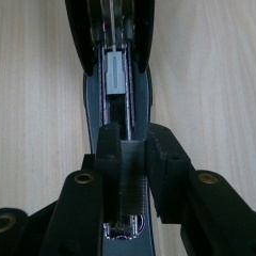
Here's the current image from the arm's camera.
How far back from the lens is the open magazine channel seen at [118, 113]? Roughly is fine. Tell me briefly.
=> Roughly 0.15 m from the viewpoint.
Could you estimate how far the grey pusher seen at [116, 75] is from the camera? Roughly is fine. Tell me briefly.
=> The depth is 0.15 m.
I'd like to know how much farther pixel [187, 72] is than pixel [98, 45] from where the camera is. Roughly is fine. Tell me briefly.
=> Pixel [187, 72] is farther by 0.04 m.
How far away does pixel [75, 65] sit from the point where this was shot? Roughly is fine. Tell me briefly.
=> Approximately 0.20 m.
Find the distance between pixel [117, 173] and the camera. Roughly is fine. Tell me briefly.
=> That's 0.07 m.
